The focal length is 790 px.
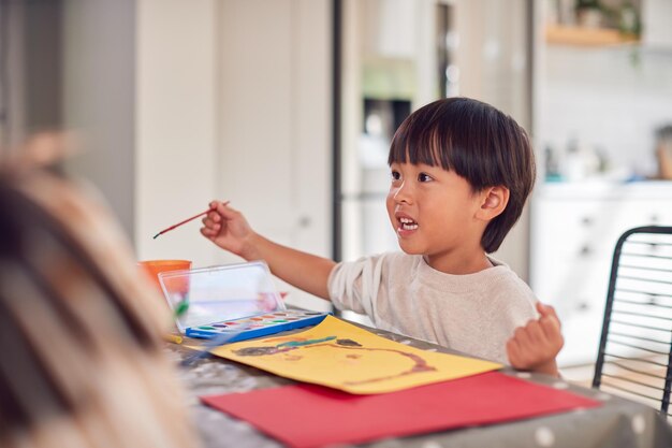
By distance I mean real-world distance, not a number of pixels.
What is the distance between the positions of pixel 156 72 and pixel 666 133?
3.28 m

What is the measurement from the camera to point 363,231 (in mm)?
3650

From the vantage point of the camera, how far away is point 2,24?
403 cm

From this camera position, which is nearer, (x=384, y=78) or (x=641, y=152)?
(x=384, y=78)

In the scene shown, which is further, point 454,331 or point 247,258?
point 247,258

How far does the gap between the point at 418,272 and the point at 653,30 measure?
3587mm

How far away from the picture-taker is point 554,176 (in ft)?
13.3

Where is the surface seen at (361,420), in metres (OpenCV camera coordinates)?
(0.02, 0.16, 0.64)

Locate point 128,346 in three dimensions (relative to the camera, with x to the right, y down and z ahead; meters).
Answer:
(-0.10, 0.06, 0.39)

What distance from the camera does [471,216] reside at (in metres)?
1.45

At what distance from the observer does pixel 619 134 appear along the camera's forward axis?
191 inches

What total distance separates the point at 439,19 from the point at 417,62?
23 centimetres

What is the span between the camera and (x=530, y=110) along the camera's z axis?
379 cm

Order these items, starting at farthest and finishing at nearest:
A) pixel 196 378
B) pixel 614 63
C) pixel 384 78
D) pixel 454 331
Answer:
1. pixel 614 63
2. pixel 384 78
3. pixel 454 331
4. pixel 196 378

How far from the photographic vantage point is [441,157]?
1401mm

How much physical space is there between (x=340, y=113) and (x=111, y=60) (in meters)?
1.01

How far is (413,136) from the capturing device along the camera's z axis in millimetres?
1425

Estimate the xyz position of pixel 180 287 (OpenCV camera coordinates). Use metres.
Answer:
(-0.22, 0.09, 1.14)

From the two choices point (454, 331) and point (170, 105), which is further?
point (170, 105)

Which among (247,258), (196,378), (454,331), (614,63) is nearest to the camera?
(196,378)

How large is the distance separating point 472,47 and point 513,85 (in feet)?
0.88

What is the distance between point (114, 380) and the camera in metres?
0.38

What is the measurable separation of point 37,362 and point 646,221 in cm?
405
